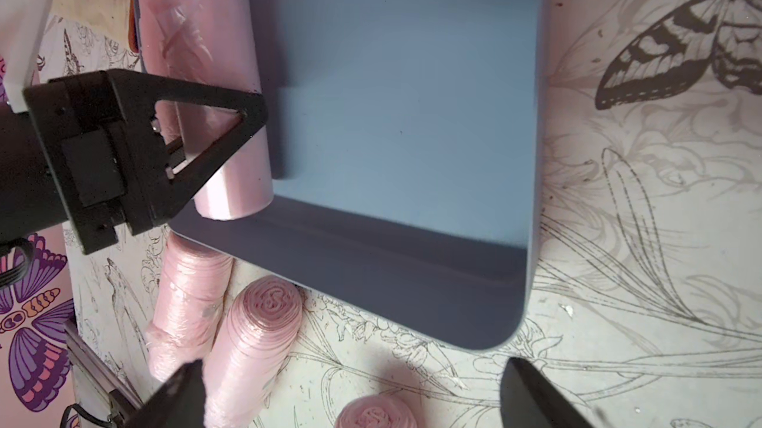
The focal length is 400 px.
the roll at (196, 29) vertical misalignment, end effector frame (cm) ... up: 4.9
the roll at (196, 29) left-right relation to gripper ... left
the roll at (196, 29) along-axis offset from the gripper tips (cm) ... 17.0
